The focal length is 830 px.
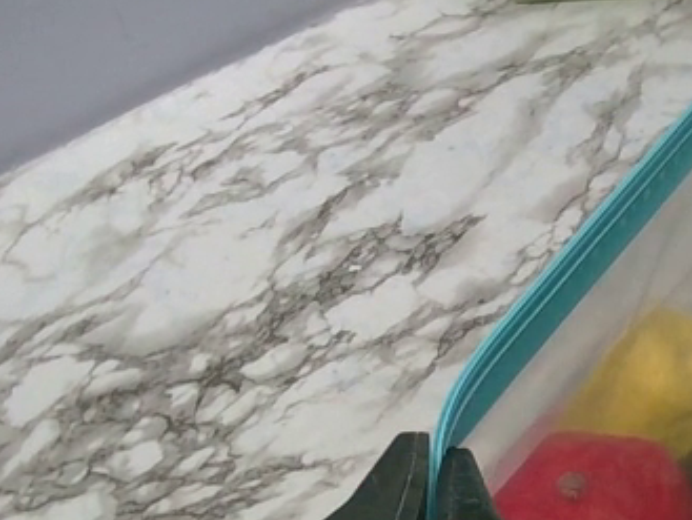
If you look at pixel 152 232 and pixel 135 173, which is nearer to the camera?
pixel 152 232

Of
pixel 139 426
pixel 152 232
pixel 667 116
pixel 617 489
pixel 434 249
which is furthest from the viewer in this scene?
pixel 152 232

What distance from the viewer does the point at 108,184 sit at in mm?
675

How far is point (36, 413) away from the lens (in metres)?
0.510

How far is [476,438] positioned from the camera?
0.145 metres

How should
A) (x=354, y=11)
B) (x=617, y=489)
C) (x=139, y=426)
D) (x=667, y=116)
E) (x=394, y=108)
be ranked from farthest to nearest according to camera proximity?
1. (x=354, y=11)
2. (x=394, y=108)
3. (x=667, y=116)
4. (x=139, y=426)
5. (x=617, y=489)

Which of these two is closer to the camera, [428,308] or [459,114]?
[428,308]

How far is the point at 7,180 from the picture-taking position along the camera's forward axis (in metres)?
0.715

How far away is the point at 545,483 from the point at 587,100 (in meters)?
0.463

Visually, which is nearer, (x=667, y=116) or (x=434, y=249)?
(x=434, y=249)

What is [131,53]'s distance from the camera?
742mm

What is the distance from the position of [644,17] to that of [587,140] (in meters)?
0.168

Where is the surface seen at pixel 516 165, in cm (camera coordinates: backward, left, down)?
(-57.2, -11.9, -6.5)

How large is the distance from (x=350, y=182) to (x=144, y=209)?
0.510ft

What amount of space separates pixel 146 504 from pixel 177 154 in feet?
1.055

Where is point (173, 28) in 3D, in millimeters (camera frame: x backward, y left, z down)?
(-750, 142, -192)

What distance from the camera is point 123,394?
504 mm

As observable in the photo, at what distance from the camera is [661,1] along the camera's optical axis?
0.687 meters

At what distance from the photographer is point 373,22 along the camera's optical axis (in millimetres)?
770

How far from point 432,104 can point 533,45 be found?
106 mm

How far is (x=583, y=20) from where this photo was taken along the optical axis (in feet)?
2.272

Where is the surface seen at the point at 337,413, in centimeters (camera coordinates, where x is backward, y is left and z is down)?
(-45.1, 0.4, 8.4)

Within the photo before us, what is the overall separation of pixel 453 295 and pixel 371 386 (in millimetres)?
79
